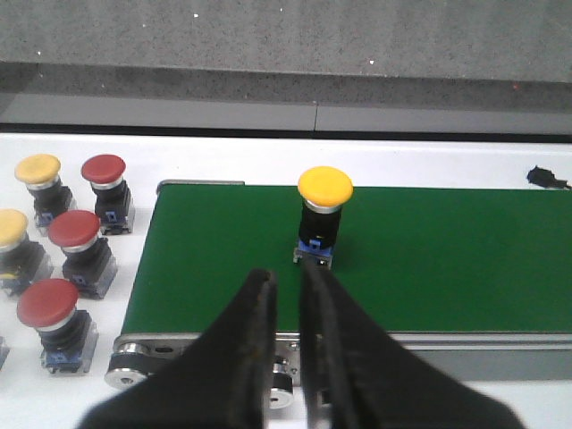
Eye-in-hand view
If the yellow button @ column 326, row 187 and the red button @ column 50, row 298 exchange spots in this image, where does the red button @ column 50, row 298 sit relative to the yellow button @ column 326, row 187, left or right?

Right.

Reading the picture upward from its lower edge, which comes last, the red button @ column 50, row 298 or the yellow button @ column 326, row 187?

The yellow button.

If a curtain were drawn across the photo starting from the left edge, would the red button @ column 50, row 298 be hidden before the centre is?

Yes.

